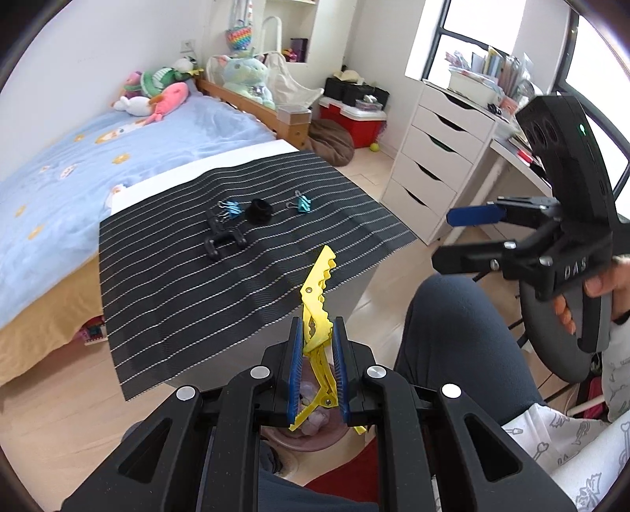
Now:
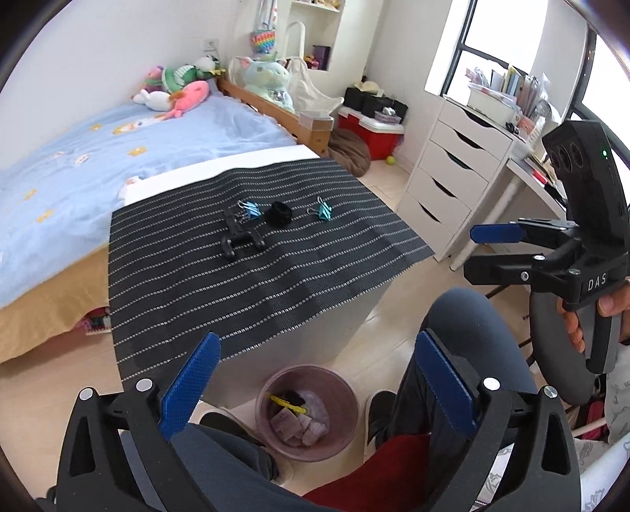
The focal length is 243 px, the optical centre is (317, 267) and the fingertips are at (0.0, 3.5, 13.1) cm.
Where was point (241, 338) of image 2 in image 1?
[229, 334]
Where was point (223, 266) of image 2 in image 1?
[208, 266]
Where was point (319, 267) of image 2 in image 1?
[300, 259]
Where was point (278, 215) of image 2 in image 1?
[258, 212]
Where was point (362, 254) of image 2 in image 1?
[342, 244]
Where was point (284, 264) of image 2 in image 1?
[265, 259]
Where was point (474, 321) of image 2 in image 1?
[459, 306]
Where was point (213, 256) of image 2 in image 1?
[198, 257]
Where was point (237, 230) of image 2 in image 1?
[219, 229]
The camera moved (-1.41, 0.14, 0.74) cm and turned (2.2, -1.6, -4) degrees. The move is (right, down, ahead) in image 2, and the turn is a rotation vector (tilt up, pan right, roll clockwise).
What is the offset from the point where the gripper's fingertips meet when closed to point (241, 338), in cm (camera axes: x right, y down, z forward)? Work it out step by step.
In image 1: (229, 334)
Lens distortion: too large to triangulate
Estimated depth ≈ 21.3 cm
Right of the camera ≈ -7.1 cm
Down from the camera ≈ 6.7 cm
Offset = (right, down, depth) − fingertips = (-7.1, 6.7, 21.3) − (0.0, 3.5, 13.1) = (-7.1, 3.2, 8.2) cm
Between the fingers? no
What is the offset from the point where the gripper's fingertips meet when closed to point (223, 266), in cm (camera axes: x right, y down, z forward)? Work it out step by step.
In image 1: (208, 266)
Lens distortion: small
Corrected for the turn = (208, 266) rotated by (-2.2, 1.6, 4) degrees = (216, 268)
Shift in x = 216 − 223 = -7 px, too small to triangulate
Estimated depth ≈ 26.0 cm
Right of the camera ≈ -10.6 cm
Down from the camera ≈ 0.0 cm
Offset = (right, down, depth) − fingertips = (-10.6, 0.0, 26.0) − (0.0, 3.5, 13.1) = (-10.6, -3.5, 12.9) cm
Between the fingers? no
